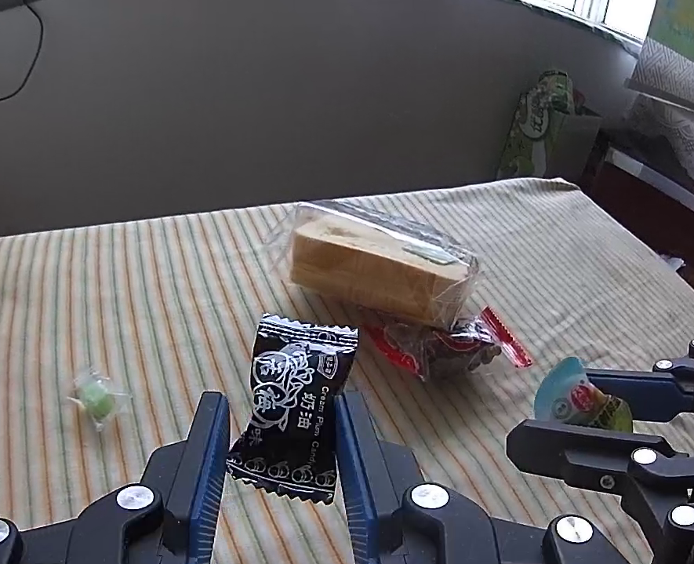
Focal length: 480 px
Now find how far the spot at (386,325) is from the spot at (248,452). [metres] 0.166
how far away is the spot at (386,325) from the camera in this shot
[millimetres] 273
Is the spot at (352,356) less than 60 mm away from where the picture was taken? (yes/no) no
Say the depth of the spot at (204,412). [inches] 4.2
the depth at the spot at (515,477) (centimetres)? 22.1
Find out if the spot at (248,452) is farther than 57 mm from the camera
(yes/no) yes
